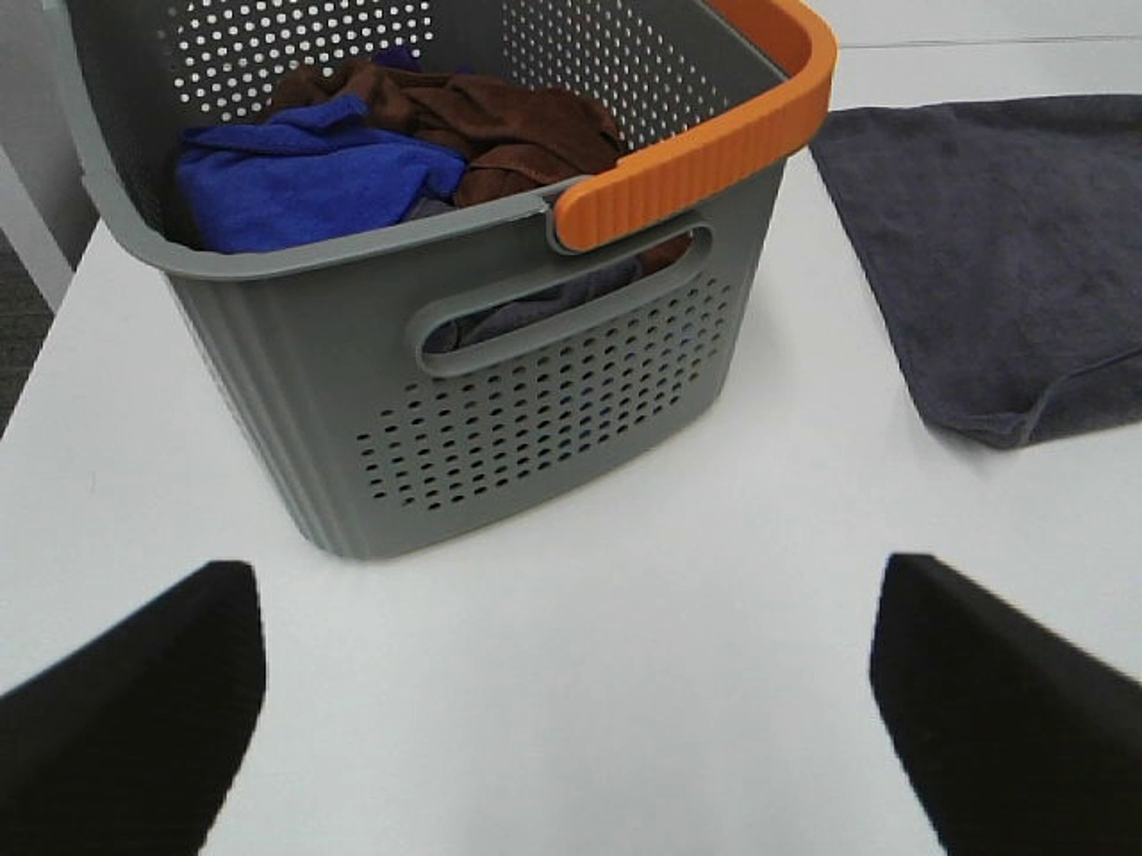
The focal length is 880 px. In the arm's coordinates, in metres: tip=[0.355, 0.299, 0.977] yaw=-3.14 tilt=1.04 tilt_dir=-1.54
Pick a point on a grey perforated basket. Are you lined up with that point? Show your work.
Grey perforated basket: at (395, 446)
Spot straight below the gripper: below the image
Gap right in the image ~ -0.068 m
Gap up in the image ~ 0.141 m
Image right, in the arm's axes = (cos(yaw), sin(yaw)) = (cos(-3.14), sin(-3.14)) = (-1.000, -0.002)
Image up, in the arm's axes = (-sin(yaw), cos(yaw)) = (0.002, -1.000)
Move = gap right * image right + gap up * image up = -0.068 * (-1.000, -0.002) + 0.141 * (0.002, -1.000) = (0.068, -0.141) m
Goal = tip + move = (0.355, 0.299) + (0.068, -0.141) = (0.423, 0.158) m
Distance to move = sqrt(0.068**2 + (-0.141)**2) = 0.157 m
Lined up (within 0.02 m)? 0.157 >= 0.02, so no
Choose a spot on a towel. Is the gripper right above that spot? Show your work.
Towel: at (307, 177)
Spot straight below the gripper: below the image
Gap right in the image ~ -0.137 m
Gap up in the image ~ 0.321 m
Image right, in the arm's axes = (cos(yaw), sin(yaw)) = (cos(-3.14), sin(-3.14)) = (-1.000, -0.002)
Image up, in the arm's axes = (-sin(yaw), cos(yaw)) = (0.002, -1.000)
Move = gap right * image right + gap up * image up = -0.137 * (-1.000, -0.002) + 0.321 * (0.002, -1.000) = (0.138, -0.321) m
Goal = tip + move = (0.355, 0.299) + (0.138, -0.321) = (0.493, -0.022) m
Distance to move = sqrt(0.138**2 + (-0.321)**2) = 0.349 m
Lined up (within 0.02 m)? 0.349 >= 0.02, so no
